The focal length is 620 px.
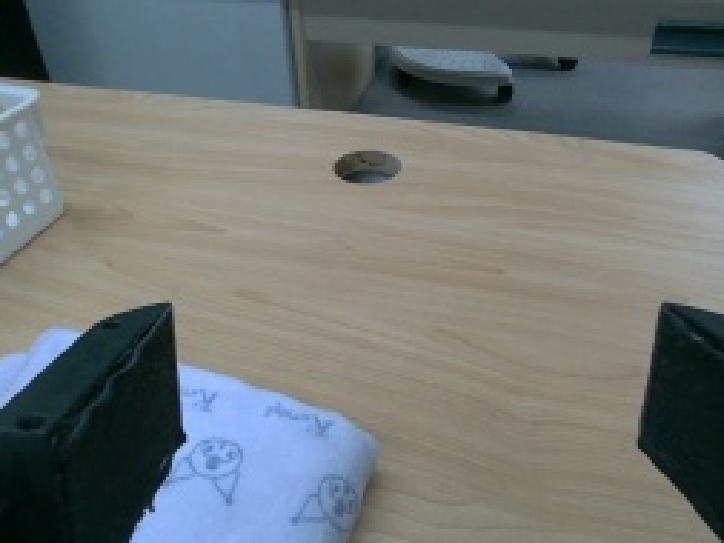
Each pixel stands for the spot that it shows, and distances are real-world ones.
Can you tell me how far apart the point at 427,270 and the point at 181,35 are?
1376 millimetres

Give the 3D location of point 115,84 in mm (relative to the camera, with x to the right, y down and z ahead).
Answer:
(-638, -485, 1623)

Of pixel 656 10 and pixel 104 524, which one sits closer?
pixel 104 524

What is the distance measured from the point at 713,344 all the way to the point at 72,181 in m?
0.464

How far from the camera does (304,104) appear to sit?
158.7 centimetres

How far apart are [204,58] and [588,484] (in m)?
1.514

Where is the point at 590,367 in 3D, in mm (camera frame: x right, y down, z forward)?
(109, 46, 296)

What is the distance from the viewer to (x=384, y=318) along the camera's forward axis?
32.8 cm

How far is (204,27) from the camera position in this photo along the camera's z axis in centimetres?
149.8

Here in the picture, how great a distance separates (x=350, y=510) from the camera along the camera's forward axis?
0.222m

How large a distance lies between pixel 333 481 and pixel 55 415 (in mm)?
168

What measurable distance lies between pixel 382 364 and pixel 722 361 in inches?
9.03

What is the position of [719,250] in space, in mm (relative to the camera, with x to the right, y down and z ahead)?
(210, -12, 365)

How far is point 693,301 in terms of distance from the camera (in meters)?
0.331

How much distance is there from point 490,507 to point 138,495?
7.50 inches

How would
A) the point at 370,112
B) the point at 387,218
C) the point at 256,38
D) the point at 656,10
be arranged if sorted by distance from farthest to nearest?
the point at 370,112 > the point at 256,38 > the point at 656,10 > the point at 387,218

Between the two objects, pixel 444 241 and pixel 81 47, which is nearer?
pixel 444 241

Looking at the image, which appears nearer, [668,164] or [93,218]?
[93,218]

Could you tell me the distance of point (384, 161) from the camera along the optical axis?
0.465 m

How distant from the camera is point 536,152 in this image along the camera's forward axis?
0.467 metres

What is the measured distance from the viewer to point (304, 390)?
0.291 meters

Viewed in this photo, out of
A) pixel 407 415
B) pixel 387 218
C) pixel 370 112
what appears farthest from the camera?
pixel 370 112

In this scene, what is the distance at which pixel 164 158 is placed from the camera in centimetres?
48.1
